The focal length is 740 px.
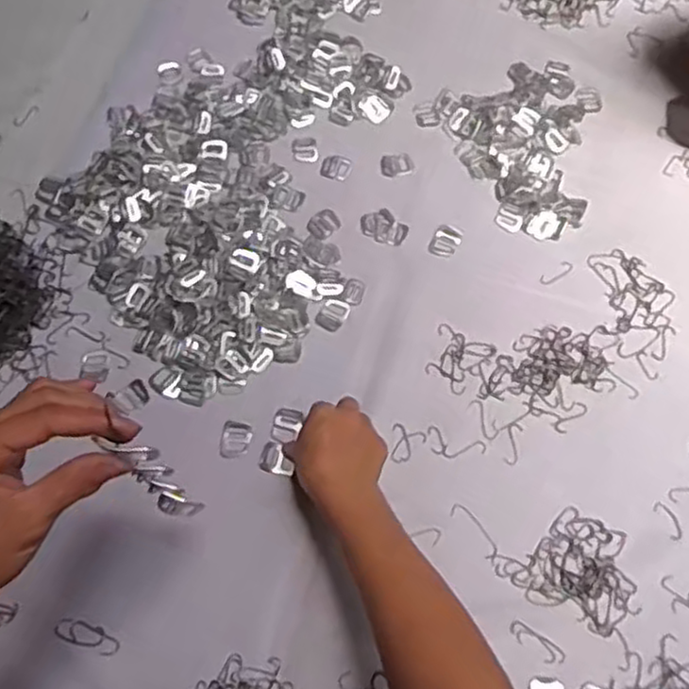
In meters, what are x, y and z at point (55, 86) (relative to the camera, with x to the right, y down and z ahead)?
(-0.331, -0.296, 0.844)

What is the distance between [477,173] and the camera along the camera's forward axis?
0.793 m

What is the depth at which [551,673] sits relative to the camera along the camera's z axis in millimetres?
589

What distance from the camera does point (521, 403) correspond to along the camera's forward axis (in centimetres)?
68.4

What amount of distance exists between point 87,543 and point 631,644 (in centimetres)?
45.7

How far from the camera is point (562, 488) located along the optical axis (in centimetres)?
65.2

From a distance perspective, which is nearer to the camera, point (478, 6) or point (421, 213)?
point (421, 213)

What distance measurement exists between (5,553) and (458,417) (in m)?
0.425

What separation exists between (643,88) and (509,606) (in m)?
0.603

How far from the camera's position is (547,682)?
58.5cm

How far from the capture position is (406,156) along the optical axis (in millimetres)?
803

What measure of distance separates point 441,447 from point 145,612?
288mm

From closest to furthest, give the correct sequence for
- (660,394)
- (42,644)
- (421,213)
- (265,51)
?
(42,644)
(660,394)
(421,213)
(265,51)

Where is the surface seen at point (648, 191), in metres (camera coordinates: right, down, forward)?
(0.324, -0.163, 0.784)

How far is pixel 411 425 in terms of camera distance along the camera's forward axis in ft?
2.215

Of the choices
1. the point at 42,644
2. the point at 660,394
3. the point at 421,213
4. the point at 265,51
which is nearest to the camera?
the point at 42,644

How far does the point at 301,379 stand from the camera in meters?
0.690

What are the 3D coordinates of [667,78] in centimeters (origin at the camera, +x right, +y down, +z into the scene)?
(37.5, -30.8, 85.5)

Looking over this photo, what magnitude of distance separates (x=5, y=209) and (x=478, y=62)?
21.72 inches

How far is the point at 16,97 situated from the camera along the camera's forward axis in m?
0.833

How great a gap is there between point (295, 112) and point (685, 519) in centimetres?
57.4

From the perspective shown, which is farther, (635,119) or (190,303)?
(635,119)
